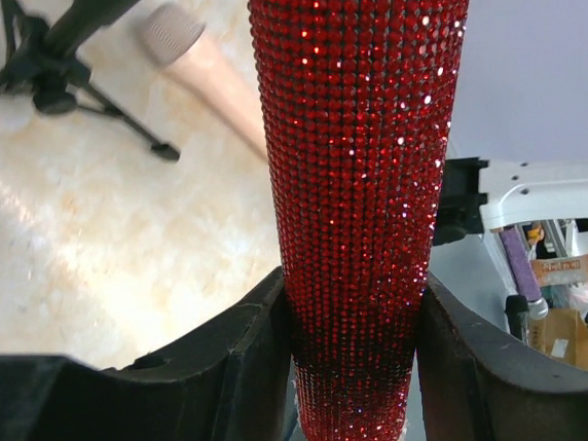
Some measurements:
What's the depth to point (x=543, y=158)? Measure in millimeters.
737
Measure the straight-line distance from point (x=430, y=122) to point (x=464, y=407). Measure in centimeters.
5.1
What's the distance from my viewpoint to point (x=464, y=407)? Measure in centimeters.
7.5
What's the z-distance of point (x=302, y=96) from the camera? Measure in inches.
3.0
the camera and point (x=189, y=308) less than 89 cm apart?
Yep
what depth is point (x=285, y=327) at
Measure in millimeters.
123
